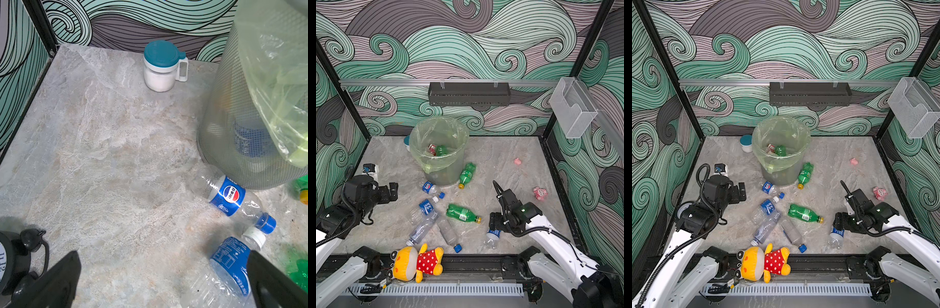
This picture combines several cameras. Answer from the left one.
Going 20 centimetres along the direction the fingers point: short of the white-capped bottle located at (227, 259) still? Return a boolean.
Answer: False
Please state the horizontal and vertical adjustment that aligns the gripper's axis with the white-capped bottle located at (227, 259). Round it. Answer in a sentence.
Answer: You point straight at the white-capped bottle located at (227, 259) after moving 10 centimetres right and 15 centimetres down.
